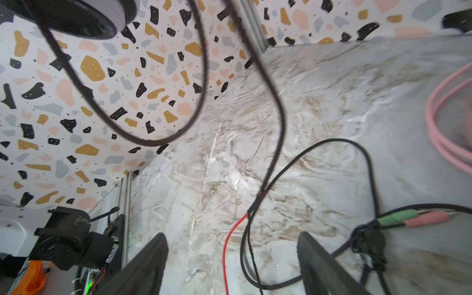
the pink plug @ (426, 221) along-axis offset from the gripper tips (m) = 0.052
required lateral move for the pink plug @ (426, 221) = right
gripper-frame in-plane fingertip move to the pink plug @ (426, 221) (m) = right: 0.197; down: 0.051
